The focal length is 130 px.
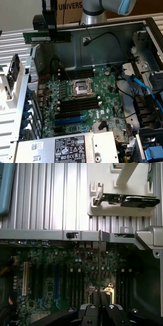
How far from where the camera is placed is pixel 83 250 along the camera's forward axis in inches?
14.71

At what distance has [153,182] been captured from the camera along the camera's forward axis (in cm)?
41.1

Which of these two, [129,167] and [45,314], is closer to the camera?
[129,167]

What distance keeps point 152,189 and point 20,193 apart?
388 mm

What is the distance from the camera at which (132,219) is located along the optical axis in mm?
402

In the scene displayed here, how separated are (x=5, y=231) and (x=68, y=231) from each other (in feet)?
0.337

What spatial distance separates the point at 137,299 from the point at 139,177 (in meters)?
0.359

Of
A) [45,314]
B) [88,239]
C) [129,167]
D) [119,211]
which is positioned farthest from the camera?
[119,211]

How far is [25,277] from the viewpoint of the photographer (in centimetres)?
35.5

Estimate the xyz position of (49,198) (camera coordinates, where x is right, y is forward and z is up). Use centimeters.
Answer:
(-9.4, 40.5, 13.6)

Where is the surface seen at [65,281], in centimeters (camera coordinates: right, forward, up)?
(-4.3, 36.6, -10.1)

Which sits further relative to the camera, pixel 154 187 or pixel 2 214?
pixel 154 187

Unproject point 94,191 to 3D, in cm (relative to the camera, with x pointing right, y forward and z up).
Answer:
(3.8, 37.9, 15.0)

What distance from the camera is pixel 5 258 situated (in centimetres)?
34.3

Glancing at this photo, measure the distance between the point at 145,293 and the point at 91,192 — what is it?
0.301m

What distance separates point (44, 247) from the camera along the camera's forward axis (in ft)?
1.229

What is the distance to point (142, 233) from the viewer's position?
22.7 centimetres

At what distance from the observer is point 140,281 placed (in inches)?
12.77

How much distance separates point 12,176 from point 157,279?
45.4 centimetres

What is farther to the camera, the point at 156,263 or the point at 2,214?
the point at 2,214

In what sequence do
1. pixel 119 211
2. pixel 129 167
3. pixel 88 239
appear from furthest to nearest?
pixel 119 211, pixel 129 167, pixel 88 239

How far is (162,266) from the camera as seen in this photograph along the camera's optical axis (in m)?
0.218

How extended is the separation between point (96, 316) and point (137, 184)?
0.417m
